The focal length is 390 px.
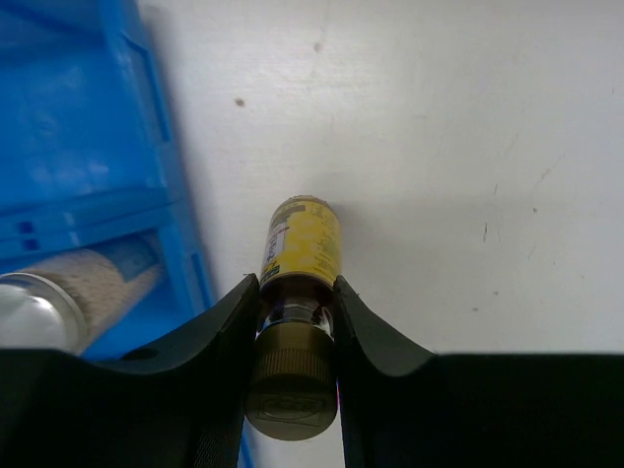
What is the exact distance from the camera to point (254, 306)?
11.4 centimetres

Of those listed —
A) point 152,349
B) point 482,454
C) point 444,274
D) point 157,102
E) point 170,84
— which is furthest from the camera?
point 444,274

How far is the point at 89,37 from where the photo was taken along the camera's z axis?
0.985ft

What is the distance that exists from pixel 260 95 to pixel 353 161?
9.0 cm

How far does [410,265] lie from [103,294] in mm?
234

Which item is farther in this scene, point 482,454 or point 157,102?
point 157,102

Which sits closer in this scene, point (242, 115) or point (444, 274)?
point (242, 115)

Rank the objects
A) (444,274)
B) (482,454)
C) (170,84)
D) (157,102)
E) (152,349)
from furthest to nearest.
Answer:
(444,274) → (170,84) → (157,102) → (152,349) → (482,454)

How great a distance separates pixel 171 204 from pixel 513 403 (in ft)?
0.900

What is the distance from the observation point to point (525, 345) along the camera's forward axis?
343 mm

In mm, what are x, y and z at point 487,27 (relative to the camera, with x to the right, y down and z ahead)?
(130, -153, 285)

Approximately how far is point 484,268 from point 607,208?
107 mm

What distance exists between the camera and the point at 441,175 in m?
0.313

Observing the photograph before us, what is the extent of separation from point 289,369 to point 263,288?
4.9 cm

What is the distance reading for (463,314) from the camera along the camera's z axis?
13.38 inches

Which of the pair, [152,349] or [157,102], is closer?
[152,349]

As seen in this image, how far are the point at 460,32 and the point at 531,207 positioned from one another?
14.9 cm

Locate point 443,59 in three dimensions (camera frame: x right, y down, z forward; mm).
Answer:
(99, -132, 292)

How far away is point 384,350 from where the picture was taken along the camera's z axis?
78mm

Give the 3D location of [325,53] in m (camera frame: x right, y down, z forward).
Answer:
(0.011, -0.138, 0.296)

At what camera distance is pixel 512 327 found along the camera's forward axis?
1.115 feet

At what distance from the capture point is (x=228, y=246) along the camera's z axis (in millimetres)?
338

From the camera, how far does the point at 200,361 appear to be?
7.0 cm
